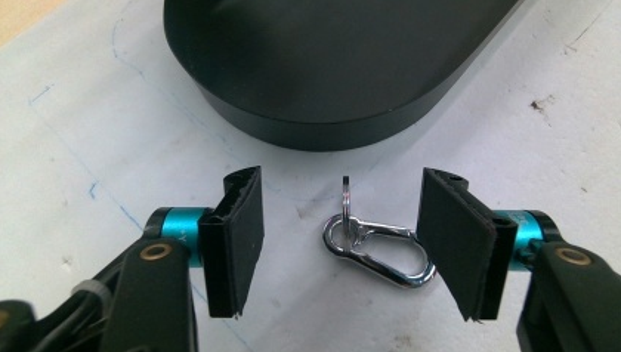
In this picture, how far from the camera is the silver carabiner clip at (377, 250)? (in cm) 13.8 centimetres.
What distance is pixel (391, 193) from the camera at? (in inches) 5.7 inches.
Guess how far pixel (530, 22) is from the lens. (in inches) 6.7 inches.
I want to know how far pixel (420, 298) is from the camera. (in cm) 13.1 centimetres.
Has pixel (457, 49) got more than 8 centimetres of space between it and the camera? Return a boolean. True
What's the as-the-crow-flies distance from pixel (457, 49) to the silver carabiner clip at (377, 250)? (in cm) 11.3 centimetres.
